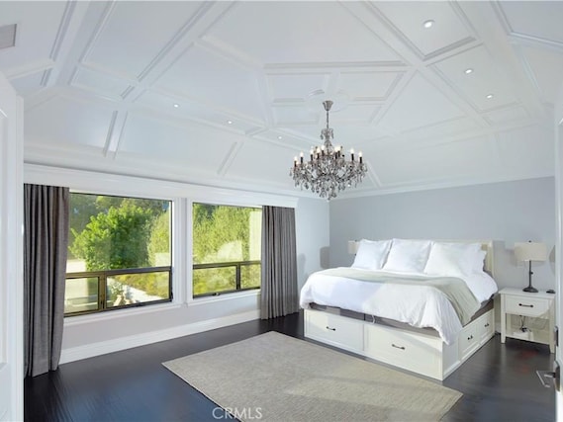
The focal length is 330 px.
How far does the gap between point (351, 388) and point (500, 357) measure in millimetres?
1906

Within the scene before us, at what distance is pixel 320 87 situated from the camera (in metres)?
2.91

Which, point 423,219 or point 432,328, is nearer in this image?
point 432,328

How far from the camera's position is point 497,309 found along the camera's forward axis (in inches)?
175

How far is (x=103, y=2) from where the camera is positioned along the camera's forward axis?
1.78 m

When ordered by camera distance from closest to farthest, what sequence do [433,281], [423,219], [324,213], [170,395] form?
[170,395] → [433,281] → [423,219] → [324,213]

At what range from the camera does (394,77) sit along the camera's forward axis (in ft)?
8.95

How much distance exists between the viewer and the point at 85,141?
3568mm

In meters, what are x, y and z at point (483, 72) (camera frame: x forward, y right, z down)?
(2.60, 1.60, -1.10)

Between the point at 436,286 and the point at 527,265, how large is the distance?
195 cm

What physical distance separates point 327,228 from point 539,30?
507 centimetres

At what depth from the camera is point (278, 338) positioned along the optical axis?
14.2 ft

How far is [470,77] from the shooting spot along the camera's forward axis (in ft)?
8.81

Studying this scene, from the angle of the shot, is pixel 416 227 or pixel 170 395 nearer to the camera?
pixel 170 395

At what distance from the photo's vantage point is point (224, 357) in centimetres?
367

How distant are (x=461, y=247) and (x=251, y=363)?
319 cm

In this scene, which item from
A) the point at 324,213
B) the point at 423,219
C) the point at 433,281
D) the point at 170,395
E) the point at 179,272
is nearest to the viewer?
the point at 170,395

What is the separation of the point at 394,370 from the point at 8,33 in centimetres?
380

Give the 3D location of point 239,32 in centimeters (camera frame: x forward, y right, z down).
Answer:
(211, -26, -114)

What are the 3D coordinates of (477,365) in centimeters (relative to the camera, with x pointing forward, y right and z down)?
(337, 202, 159)

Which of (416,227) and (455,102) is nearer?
(455,102)

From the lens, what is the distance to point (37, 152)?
3.37 metres

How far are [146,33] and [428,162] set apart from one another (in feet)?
13.5
